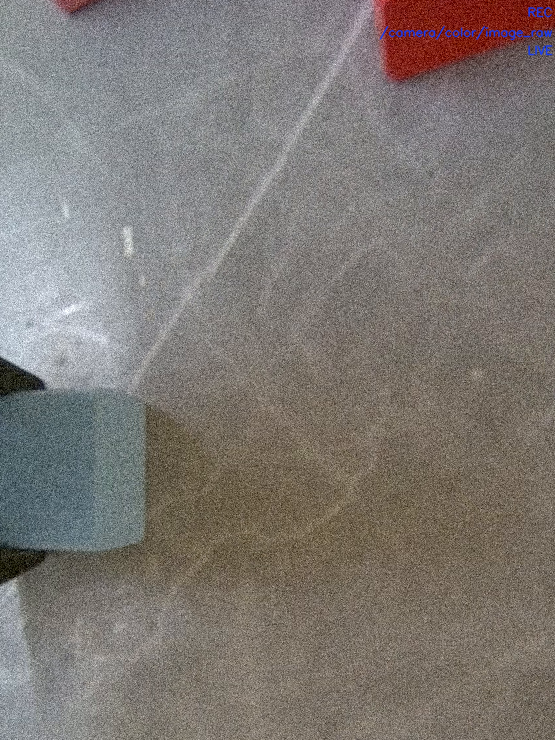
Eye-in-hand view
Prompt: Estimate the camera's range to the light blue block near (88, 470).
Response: around 7.4 cm

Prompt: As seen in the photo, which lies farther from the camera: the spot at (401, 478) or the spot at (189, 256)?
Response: the spot at (189, 256)

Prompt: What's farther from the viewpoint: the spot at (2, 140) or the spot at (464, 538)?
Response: the spot at (2, 140)

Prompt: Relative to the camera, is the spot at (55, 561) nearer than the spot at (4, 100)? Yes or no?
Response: yes

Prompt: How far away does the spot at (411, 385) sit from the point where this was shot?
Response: around 8.1 cm

